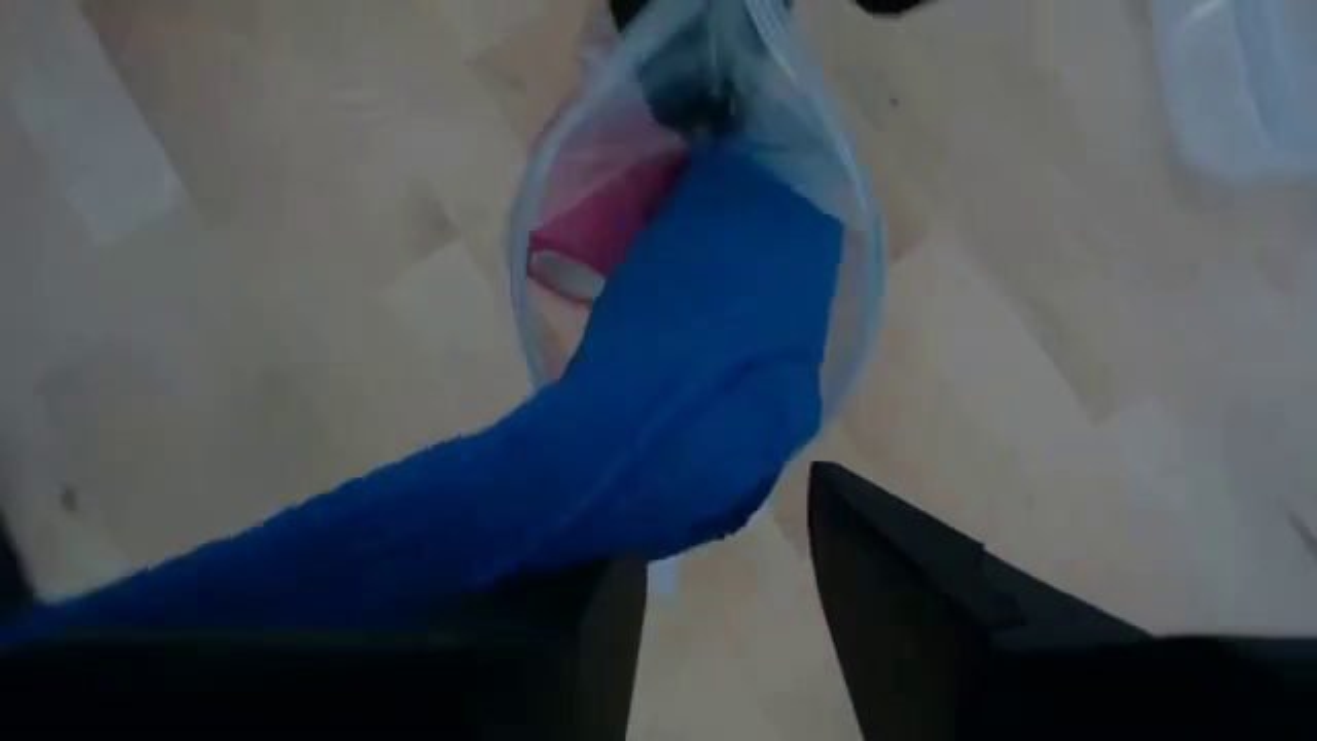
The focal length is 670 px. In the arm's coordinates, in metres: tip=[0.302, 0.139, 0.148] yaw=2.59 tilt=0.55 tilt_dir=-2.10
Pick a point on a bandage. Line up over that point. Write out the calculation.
Bandage: at (659, 431)
Spot straight below the gripper: (731, 487)
Gap right in the picture ≈ -0.011 m
Gap up in the picture ≈ 0.007 m
Picture right, in the arm's axes = (cos(yaw), sin(yaw)) = (cos(2.59), sin(2.59)) = (-0.852, 0.524)
Picture up, in the arm's axes = (-sin(yaw), cos(yaw)) = (-0.524, -0.852)
Move = gap right * picture right + gap up * picture up = -0.011 * (-0.852, 0.524) + 0.007 * (-0.524, -0.852) = (0.006, -0.012) m
New position = tip + move = (0.302, 0.139) + (0.006, -0.012) = (0.308, 0.127) m
Distance to move = sqrt(0.006^2 + (-0.012)^2) = 0.013 m
Already lined up (within 0.02 m)? 0.013 < 0.02, so yes
